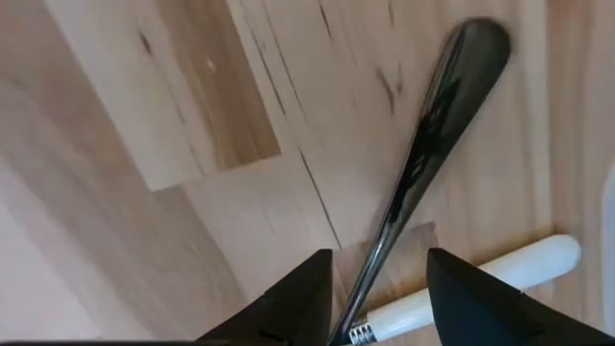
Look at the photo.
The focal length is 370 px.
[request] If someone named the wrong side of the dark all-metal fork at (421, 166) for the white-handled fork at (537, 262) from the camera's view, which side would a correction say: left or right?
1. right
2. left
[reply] 1
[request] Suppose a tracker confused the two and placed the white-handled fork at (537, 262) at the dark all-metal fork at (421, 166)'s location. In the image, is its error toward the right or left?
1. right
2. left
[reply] 2
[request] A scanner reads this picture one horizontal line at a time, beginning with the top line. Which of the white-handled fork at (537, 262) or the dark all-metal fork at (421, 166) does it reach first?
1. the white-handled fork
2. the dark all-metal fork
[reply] 2
